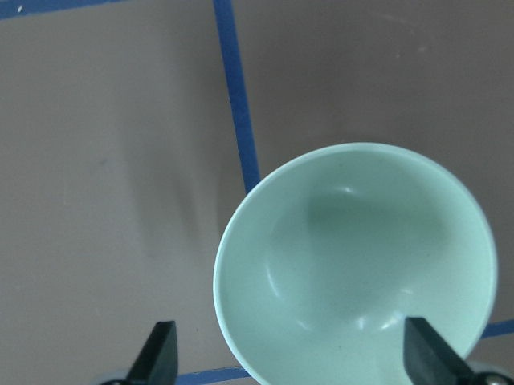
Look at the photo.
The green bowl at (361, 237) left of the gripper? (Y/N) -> N.
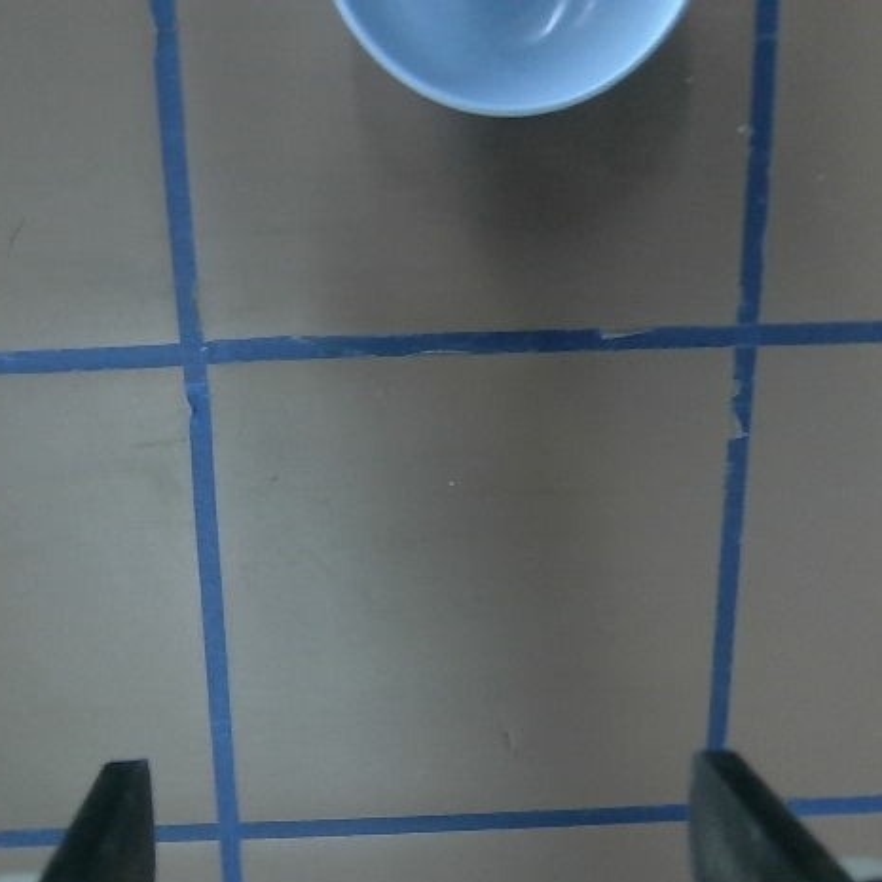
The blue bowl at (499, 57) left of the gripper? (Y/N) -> N.
